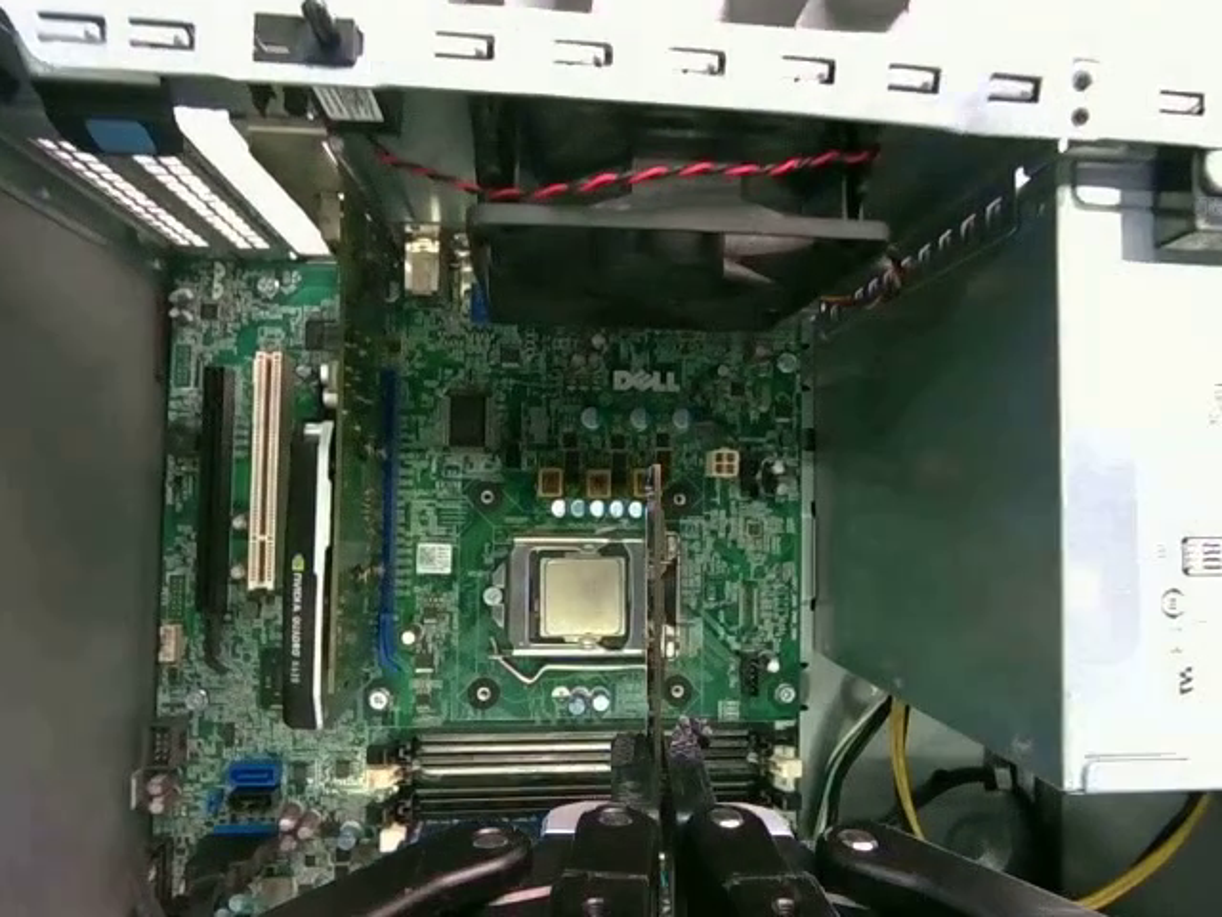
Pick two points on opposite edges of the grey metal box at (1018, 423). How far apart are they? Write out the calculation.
Actual size ~ 12.7 cm
Edges: (1018, 228), (1018, 761)
Size in pixels = 761 - 228 = 533 px
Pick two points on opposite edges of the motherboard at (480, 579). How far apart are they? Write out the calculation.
Actual size ~ 24.3 cm
Edges: (163, 556), (799, 603)
Size in pixels = sqrt((799 - 163)**2 + (603 - 556)**2) = 638 px
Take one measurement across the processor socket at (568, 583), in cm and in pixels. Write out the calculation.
Actual size ~ 4.5 cm
Edges: (568, 537), (568, 656)
Size in pixels = 656 - 537 = 119 px
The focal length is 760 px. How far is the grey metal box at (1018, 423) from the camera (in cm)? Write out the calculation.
Depth = focal length * actual size / size in pixels = 760 * 12.7 / 533 = 18.1 cm
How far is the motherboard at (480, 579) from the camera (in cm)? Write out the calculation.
Depth = focal length * actual size / size in pixels = 760 * 24.3 / 638 = 28.9 cm
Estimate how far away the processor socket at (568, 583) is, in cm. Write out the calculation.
Depth = focal length * actual size / size in pixels = 760 * 4.5 / 119 = 28.7 cm
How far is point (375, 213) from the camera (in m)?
0.244
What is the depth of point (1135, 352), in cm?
16.7
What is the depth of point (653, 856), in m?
0.099
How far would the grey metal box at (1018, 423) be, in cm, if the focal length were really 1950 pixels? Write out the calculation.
Depth = focal length * actual size / size in pixels = 1950 * 12.7 / 533 = 46.5 cm
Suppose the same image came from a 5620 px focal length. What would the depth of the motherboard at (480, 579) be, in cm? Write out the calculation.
Depth = focal length * actual size / size in pixels = 5620 * 24.3 / 638 = 214.1 cm
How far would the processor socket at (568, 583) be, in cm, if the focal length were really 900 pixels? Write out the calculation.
Depth = focal length * actual size / size in pixels = 900 * 4.5 / 119 = 34.0 cm
